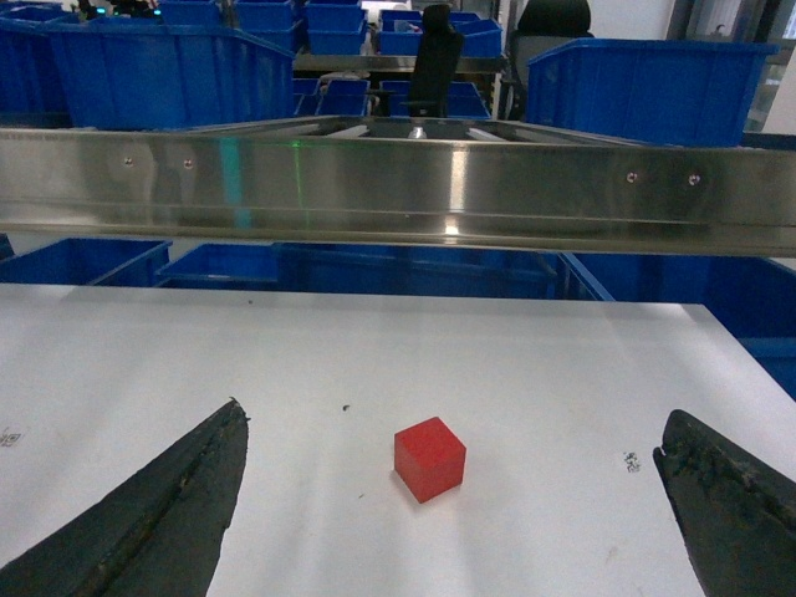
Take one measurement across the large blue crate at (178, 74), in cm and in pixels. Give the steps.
Physical size ≈ 45.7 cm
Edge pixels: (61, 74), (291, 74)
Size in pixels = 291 − 61 = 230 px
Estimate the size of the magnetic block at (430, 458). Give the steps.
Physical size ≈ 4.7 cm
Edge pixels: (414, 425), (446, 490)
Size in pixels = √((446 − 414)² + (490 − 425)²) = 72 px
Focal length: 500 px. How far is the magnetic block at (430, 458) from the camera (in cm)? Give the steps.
Depth = focal length × physical size / size in pixels = 500 × 4.7 / 72 = 32.6 cm
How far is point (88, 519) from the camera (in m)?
0.068
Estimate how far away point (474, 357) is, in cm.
47.1
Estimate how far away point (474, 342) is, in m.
0.491
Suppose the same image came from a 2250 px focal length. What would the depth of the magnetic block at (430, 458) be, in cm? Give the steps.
Depth = focal length × physical size / size in pixels = 2250 × 4.7 / 72 = 146.9 cm
